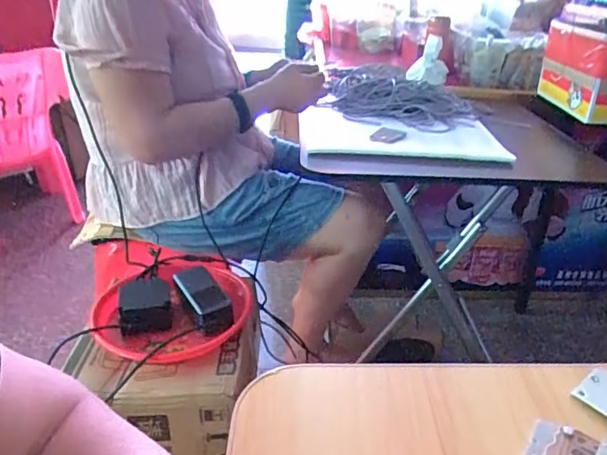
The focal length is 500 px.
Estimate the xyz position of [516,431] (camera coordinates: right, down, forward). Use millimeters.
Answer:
(155, 148, 351)

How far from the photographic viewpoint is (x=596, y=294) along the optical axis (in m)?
1.69

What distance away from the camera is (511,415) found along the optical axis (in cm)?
36.2

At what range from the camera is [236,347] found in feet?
2.48

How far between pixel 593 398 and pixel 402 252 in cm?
116.6

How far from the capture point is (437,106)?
109.3 cm

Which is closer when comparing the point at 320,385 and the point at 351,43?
the point at 320,385

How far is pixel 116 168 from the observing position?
1001 millimetres

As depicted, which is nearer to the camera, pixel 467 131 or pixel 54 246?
pixel 467 131

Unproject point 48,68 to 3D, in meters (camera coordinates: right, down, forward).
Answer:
(-0.886, -0.560, 1.851)

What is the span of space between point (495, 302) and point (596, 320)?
0.39 metres

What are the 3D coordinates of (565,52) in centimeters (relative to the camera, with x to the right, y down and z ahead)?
(62.9, -42.1, 114.1)

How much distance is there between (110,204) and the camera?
1065 mm

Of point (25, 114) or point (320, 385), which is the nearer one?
point (320, 385)

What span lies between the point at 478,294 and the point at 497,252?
0.17m

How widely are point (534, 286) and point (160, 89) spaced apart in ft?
4.57

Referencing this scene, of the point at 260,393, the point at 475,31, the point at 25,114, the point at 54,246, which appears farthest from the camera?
the point at 54,246

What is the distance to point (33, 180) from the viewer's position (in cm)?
220.3

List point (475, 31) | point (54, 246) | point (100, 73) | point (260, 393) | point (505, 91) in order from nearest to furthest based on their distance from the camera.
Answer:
point (260, 393) → point (100, 73) → point (505, 91) → point (475, 31) → point (54, 246)

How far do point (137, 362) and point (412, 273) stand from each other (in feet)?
3.39

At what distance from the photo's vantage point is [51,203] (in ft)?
7.04

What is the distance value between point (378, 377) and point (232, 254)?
68.8 cm

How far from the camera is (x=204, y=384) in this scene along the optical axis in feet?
2.34
